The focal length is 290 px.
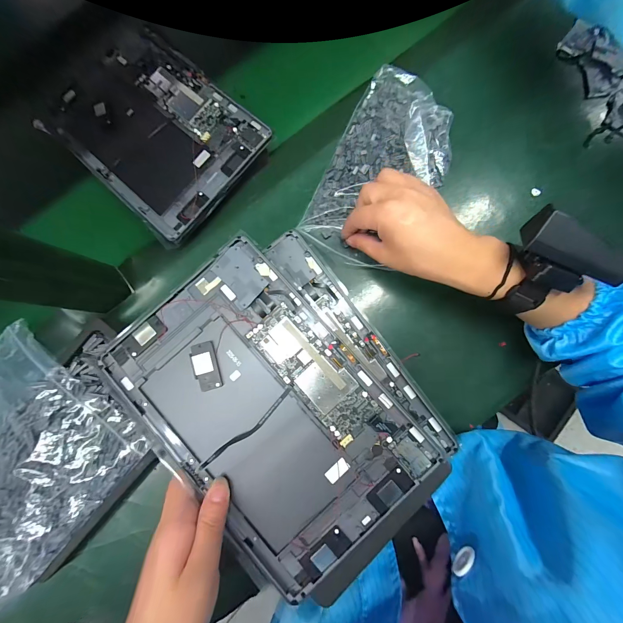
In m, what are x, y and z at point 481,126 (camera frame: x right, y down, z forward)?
(0.201, -0.218, 0.337)

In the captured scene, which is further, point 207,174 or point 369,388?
point 207,174

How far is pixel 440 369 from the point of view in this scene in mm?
319

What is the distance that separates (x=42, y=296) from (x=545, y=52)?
59.3cm

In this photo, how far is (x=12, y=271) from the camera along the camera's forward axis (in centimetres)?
23.4

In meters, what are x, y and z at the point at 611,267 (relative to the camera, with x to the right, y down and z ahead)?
(0.210, -0.030, 0.196)

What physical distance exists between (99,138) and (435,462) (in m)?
0.495

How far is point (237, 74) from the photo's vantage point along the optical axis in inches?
14.76

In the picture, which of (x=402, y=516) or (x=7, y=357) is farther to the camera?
(x=7, y=357)

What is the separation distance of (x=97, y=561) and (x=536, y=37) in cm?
78.3

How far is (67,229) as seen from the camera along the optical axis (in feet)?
1.080

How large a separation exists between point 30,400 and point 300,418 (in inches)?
11.97

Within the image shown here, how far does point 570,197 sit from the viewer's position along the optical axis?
317 millimetres

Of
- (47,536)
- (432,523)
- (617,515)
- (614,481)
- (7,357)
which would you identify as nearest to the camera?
(617,515)

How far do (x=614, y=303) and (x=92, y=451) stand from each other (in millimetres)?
504

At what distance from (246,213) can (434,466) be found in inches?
12.40

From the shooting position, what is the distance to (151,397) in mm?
250

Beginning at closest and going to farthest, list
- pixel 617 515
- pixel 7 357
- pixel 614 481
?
pixel 617 515
pixel 614 481
pixel 7 357

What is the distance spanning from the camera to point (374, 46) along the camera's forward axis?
357 millimetres

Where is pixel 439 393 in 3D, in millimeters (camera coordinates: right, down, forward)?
(141, 91, 313)

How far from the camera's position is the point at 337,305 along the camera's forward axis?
0.276 m

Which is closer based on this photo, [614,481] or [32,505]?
[614,481]

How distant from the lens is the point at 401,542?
0.244 metres
